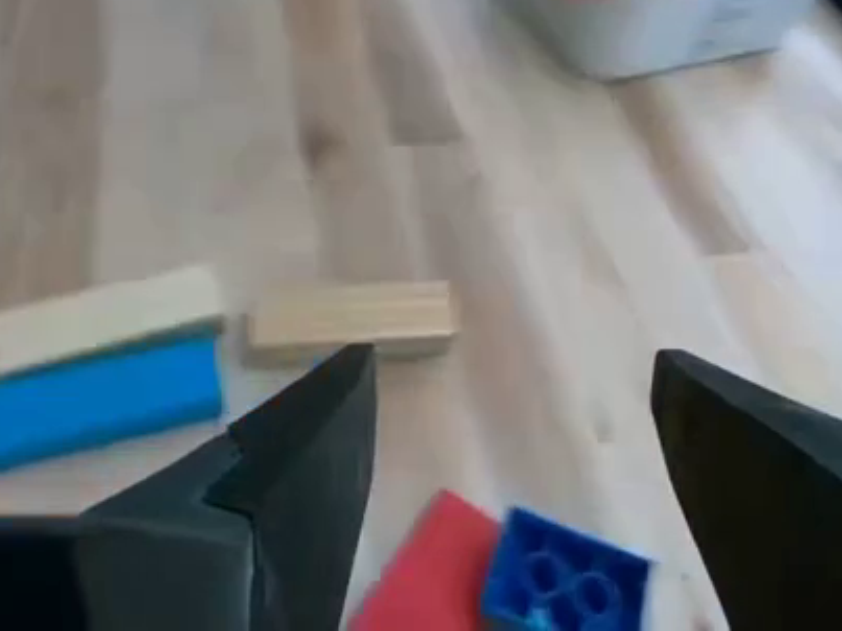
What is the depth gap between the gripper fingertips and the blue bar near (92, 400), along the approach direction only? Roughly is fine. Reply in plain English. Depth-wise, along the approach, the blue bar near (92, 400) lies in front of the fingers by 0.09 m.
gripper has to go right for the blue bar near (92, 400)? No.
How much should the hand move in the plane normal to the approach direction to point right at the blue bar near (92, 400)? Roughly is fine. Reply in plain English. The in-plane displacement from the gripper axis to the blue bar near (92, 400) amounts to 0.13 m left and 0.06 m down.
